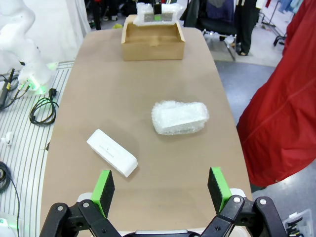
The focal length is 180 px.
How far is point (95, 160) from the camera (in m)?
0.478
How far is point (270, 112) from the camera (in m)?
0.495
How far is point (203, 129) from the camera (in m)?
0.541
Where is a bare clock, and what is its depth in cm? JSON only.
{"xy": [111, 152], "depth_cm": 41.7}
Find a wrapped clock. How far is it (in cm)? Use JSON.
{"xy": [179, 118], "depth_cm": 46.3}
